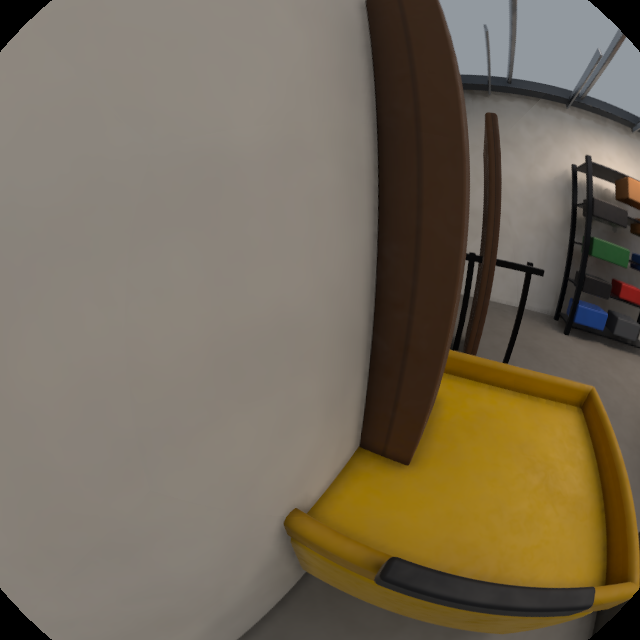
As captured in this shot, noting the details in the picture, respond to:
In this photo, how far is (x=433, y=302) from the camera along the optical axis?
344 mm

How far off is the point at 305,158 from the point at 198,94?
11.5 cm

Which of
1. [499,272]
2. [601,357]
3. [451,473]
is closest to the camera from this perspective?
[451,473]

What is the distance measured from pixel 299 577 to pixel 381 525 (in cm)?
51.1

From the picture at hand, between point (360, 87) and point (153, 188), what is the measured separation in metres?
0.313

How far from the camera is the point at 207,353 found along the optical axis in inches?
6.32

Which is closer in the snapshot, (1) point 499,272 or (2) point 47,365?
(2) point 47,365

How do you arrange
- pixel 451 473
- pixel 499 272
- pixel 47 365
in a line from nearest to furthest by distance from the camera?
pixel 47 365
pixel 451 473
pixel 499 272

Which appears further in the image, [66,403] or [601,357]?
[601,357]

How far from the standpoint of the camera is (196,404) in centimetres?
15.8

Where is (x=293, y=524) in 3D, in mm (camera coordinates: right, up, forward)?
(-42, -325, 306)

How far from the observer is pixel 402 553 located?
0.950 feet

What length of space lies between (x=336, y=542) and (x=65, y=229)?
0.451m

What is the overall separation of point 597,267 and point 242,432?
4.327 m

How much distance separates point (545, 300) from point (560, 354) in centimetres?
138.0

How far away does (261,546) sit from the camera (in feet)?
0.894

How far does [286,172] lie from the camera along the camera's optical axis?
0.182m

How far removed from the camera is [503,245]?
2714 mm

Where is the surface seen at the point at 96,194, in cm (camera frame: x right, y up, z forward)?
(-10.9, 6.1, 7.7)

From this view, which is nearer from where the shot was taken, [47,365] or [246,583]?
[47,365]

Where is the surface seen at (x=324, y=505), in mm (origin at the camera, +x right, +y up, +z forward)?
(9, -365, 402)

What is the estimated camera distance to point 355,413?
456mm

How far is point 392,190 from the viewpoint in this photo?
12.56 inches
